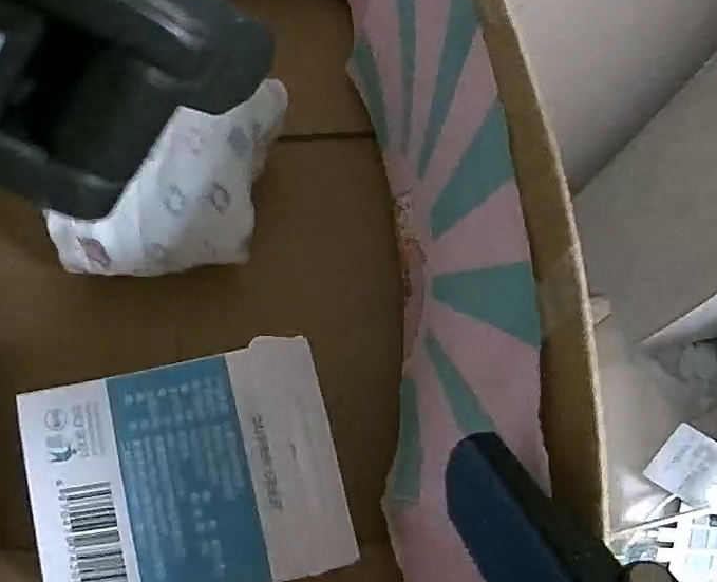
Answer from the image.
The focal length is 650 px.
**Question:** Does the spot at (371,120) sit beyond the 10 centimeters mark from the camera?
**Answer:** Yes.

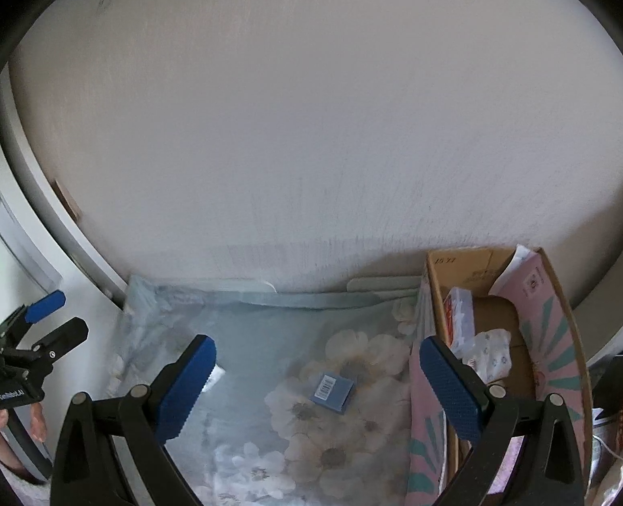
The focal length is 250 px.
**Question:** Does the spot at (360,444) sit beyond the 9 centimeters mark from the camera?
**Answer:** Yes.

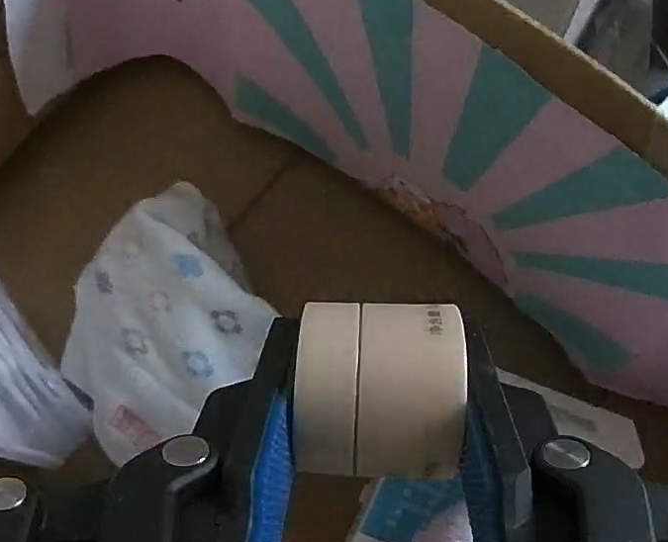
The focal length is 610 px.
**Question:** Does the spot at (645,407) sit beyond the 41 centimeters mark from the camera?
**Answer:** No.

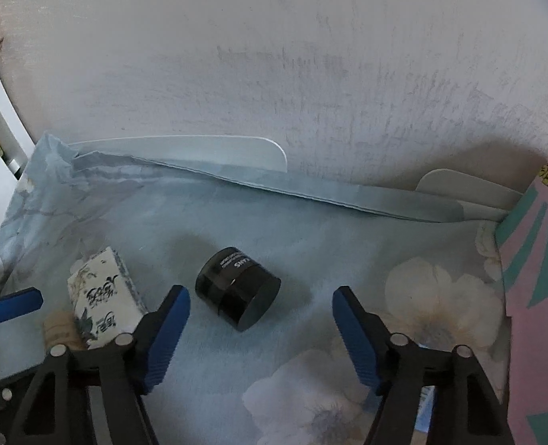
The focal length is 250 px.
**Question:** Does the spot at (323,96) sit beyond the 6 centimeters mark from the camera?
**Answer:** Yes.

